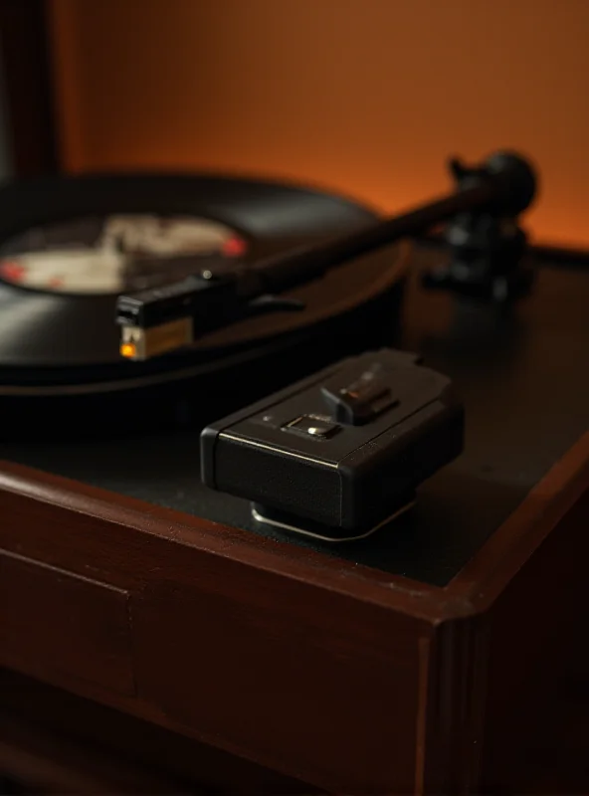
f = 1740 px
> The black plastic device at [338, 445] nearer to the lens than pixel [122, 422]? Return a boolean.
True
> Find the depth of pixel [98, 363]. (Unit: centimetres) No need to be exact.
Roughly 62 cm from the viewpoint.
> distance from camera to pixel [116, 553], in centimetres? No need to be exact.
Close to 58 cm.
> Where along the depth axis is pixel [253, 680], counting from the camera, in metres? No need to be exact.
0.56 m, roughly.
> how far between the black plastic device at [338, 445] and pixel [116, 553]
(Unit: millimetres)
roughly 86 mm
